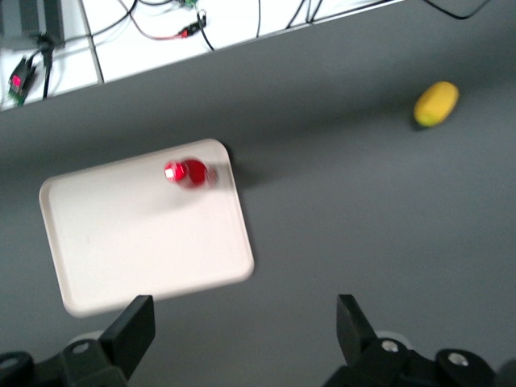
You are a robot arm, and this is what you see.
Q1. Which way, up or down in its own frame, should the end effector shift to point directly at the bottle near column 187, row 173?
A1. up

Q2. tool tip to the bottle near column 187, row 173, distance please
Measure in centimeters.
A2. 32.0

